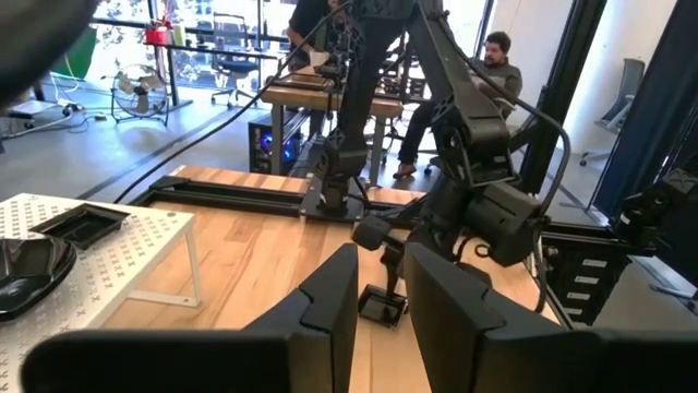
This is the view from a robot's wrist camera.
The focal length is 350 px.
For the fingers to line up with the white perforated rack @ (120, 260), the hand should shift 0.232 meters to the left.
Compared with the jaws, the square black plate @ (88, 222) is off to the left.
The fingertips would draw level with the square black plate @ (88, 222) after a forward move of 0.246 meters.
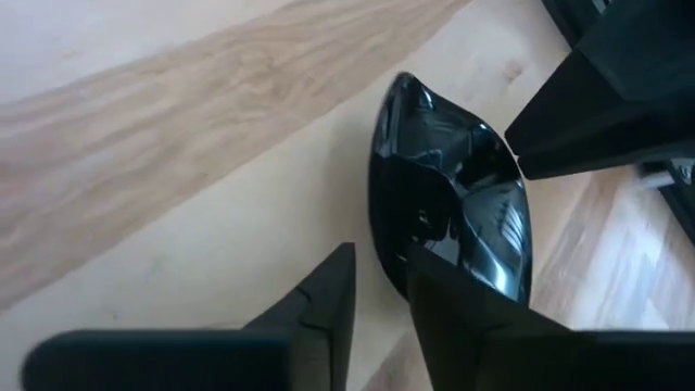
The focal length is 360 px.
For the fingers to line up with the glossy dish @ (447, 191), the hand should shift 0.024 meters to the right.
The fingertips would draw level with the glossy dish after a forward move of 0.018 meters.
